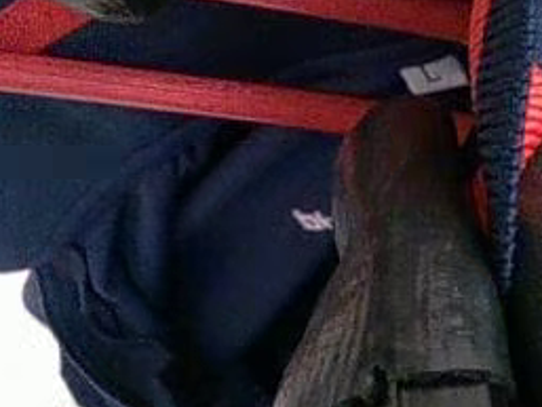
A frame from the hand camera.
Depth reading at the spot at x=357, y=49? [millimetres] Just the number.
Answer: 135
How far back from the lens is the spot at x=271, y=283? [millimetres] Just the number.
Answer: 178
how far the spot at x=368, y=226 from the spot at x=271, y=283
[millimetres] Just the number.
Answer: 107
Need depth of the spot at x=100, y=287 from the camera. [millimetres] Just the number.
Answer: 192
